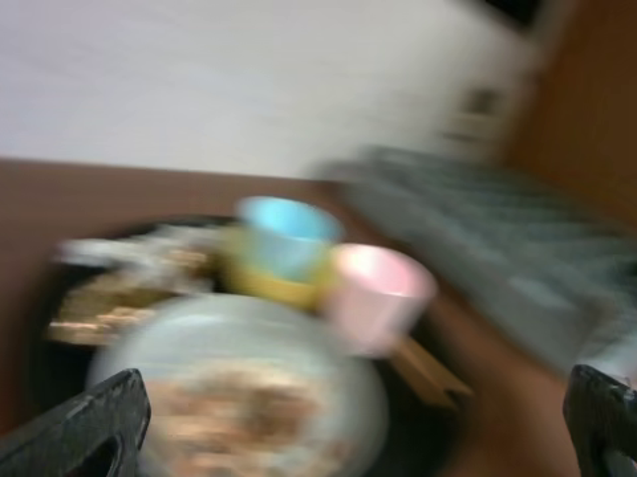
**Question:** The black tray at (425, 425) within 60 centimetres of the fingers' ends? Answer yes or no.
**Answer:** Yes

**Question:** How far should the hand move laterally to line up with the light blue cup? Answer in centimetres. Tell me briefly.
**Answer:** From here, 7.0 centimetres left.

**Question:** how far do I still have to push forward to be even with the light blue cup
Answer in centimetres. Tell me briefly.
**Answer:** 26.9 centimetres ahead.

